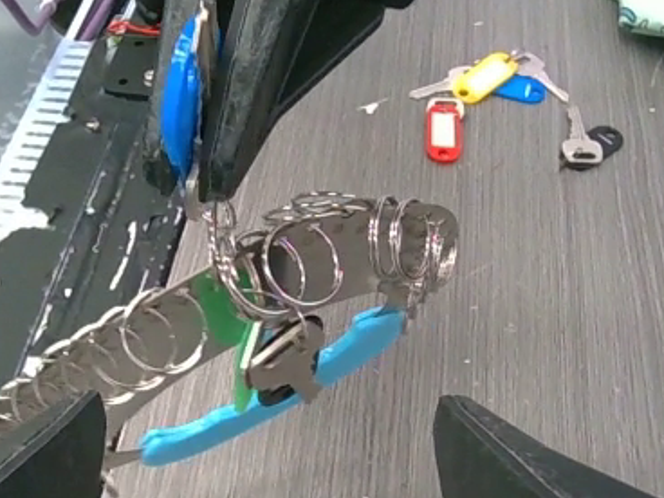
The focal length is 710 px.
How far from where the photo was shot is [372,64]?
0.522m

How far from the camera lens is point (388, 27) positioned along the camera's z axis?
54.8 cm

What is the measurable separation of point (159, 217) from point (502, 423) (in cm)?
34.1

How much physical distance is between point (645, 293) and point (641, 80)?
0.181 metres

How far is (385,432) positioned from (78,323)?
0.586 feet

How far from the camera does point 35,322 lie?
38.2 centimetres

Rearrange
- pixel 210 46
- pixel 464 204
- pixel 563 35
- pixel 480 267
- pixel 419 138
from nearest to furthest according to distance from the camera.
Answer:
pixel 210 46 → pixel 480 267 → pixel 464 204 → pixel 419 138 → pixel 563 35

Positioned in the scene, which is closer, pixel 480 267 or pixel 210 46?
pixel 210 46

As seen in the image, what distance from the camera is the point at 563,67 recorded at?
0.527 m

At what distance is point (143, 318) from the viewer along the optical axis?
177 mm

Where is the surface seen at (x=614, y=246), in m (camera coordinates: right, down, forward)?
(0.166, 0.000, 0.435)

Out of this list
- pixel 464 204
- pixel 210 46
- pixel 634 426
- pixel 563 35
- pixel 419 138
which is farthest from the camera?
pixel 563 35

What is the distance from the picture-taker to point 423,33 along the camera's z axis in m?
0.545

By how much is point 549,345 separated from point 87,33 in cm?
39.3

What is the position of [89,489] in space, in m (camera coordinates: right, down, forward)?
(-0.048, 0.048, 0.134)

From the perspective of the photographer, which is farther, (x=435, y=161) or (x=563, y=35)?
(x=563, y=35)

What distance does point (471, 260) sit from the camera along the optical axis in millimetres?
424

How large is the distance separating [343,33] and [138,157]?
315 mm

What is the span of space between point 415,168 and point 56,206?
0.227 meters

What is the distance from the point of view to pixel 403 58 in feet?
1.732

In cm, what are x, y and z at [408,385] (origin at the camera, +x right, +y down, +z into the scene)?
(4.0, 7.2, 37.3)

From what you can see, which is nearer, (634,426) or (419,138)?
(634,426)

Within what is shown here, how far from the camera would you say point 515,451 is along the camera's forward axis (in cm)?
10.8
